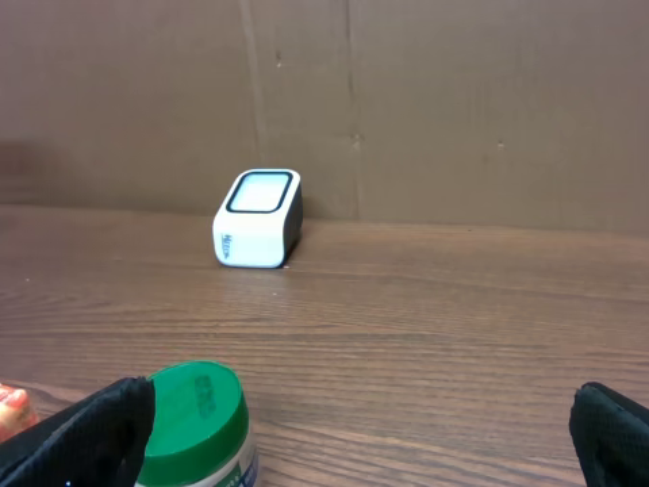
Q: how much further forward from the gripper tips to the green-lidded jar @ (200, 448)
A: 7.9 centimeters
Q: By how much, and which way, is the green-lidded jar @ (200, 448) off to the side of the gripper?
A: 8.0 centimeters left
